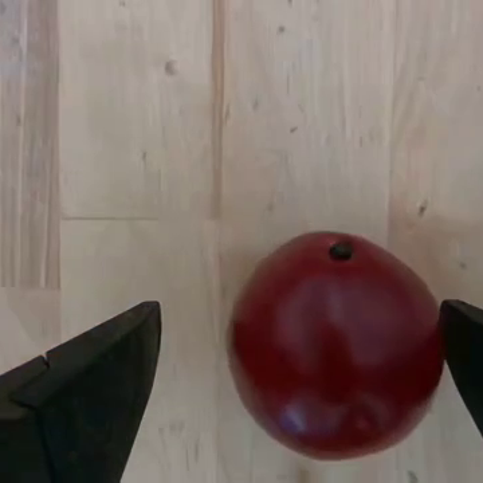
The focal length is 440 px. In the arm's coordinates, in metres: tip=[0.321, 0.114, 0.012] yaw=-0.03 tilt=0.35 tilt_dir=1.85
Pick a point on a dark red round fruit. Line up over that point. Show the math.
Dark red round fruit: pixel (336, 345)
Spot straight below the gripper: (299, 318)
Gap right in the picture ≈ 0.007 m
Gap up in the picture ≈ -0.001 m
Picture right, in the arm's axes = (cos(yaw), sin(yaw)) = (cos(-0.03), sin(-0.03)) = (1.000, -0.030)
Picture up, in the arm's axes = (-sin(yaw), cos(yaw)) = (0.030, 1.000)
Move = gap right × picture right + gap up × picture up = 0.007 × (1.000, -0.030) + (-0.001) × (0.030, 1.000) = (0.007, -0.001) m
Target = tip + move = (0.321, 0.114) + (0.007, -0.001) = (0.328, 0.113) m
Distance to move = √(0.007² + (-0.001)²) = 0.007 m
Lined up to begin with (within 0.02 m)? 0.007 < 0.02, so yes
